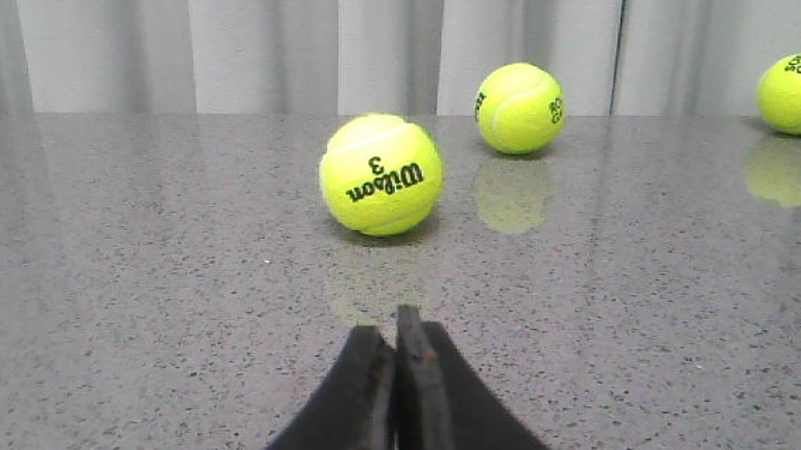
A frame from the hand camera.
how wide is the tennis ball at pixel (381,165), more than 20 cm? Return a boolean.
False
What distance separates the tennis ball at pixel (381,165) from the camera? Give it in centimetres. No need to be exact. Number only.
37
